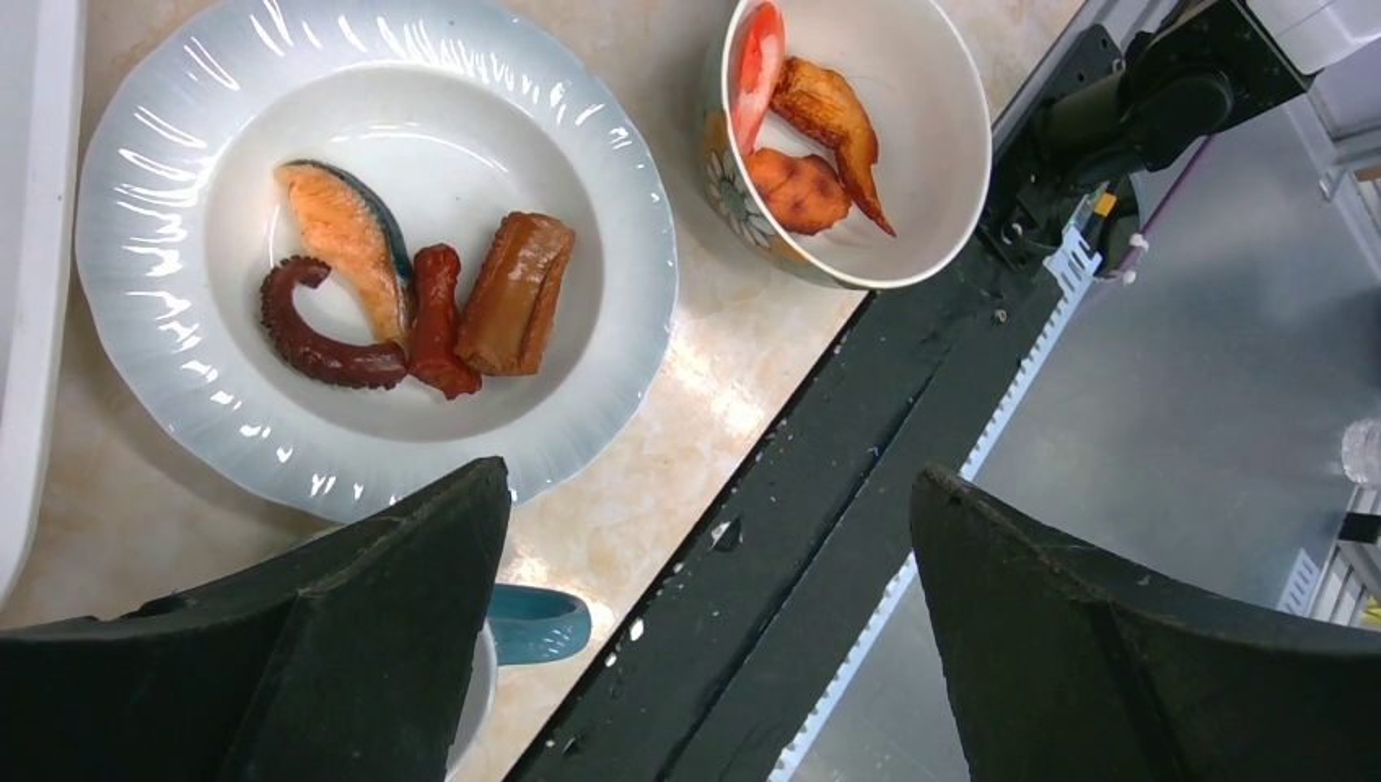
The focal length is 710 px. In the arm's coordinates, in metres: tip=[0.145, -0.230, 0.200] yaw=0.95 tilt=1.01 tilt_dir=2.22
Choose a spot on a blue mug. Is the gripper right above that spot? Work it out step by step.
Blue mug: pixel (539, 618)
Spot straight below the gripper: (545, 462)
Offset right in the image ≈ -0.008 m
Offset up in the image ≈ -0.054 m
Image right, in the arm's axes = (cos(yaw), sin(yaw)) = (cos(0.95), sin(0.95)) = (0.582, 0.813)
Image up, in the arm's axes = (-sin(yaw), cos(yaw)) = (-0.813, 0.582)
Move = offset right × image right + offset up × image up = -0.008 × (0.582, 0.813) + (-0.054) × (-0.813, 0.582) = (0.039, -0.038) m
Target = tip + move = (0.145, -0.230) + (0.039, -0.038) = (0.184, -0.268) m
Distance to move = √(0.039² + (-0.038)²) = 0.054 m
Lined up (within 0.02 m)? 0.054 ≥ 0.02, so no
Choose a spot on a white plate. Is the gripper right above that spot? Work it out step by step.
White plate: pixel (419, 90)
Spot straight below the gripper: (545, 462)
Offset right in the image ≈ -0.051 m
Offset up in the image ≈ 0.149 m
Image right, in the arm's axes = (cos(yaw), sin(yaw)) = (cos(0.95), sin(0.95)) = (0.582, 0.813)
Image up, in the arm's axes = (-sin(yaw), cos(yaw)) = (-0.813, 0.582)
Move = offset right × image right + offset up × image up = -0.051 × (0.582, 0.813) + 0.149 × (-0.813, 0.582) = (-0.151, 0.045) m
Target = tip + move = (0.145, -0.230) + (-0.151, 0.045) = (-0.006, -0.185) m
Distance to move = √((-0.151)² + 0.045²) = 0.158 m
Lined up (within 0.02 m)? 0.158 ≥ 0.02, so no
